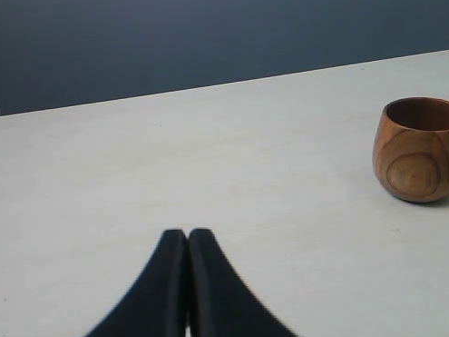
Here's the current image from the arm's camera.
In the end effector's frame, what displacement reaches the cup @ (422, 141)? Right by 19.1 cm, then down by 5.3 cm, then forward by 23.9 cm.
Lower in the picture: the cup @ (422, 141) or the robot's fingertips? The robot's fingertips.
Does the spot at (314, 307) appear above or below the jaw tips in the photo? Below.
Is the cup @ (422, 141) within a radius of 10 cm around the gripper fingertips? Nope.
